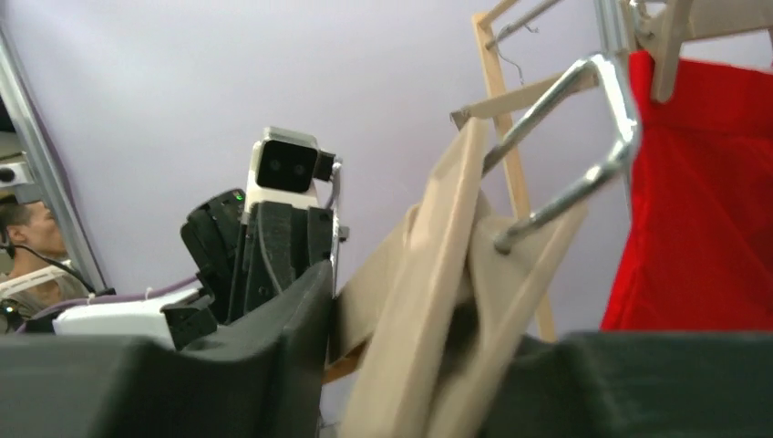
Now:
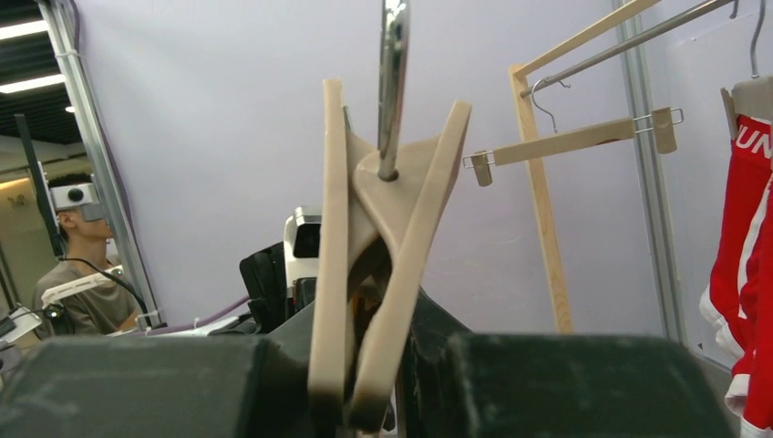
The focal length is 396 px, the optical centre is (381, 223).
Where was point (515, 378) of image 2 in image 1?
on the gripper
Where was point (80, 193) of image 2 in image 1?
[11, 173]
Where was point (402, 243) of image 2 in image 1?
moved
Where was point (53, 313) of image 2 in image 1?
[8, 308]
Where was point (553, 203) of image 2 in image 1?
[527, 166]
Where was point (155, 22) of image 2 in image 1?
out of view
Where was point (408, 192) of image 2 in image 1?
moved
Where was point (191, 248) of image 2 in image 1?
[143, 229]
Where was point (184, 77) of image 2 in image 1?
[121, 41]
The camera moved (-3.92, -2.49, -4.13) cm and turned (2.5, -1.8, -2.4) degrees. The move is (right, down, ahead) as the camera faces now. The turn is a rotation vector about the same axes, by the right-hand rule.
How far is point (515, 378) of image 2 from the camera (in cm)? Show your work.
Same point in image 1: it moves with the camera, so can't triangulate
Depth ≈ 3.2 cm
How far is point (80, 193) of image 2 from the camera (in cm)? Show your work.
Same point in image 1: (11, 173)
Lens distortion: small
Corrected for the turn = (11, 173) rotated by (-2.5, 1.8, 2.4) degrees = (37, 177)
Parallax in x = 37 - 80 = -43 px
Pixels from centre = 37 - 381 = -344 px
Depth = (focal length * move right - pixels from centre * move ahead) / parallax = (396 * (-3.92) - (-344) * (-4.13)) / (-43) = (-1552.32 - 1420.72) / (-43) = -2973.04 / (-43) = 69.1 cm
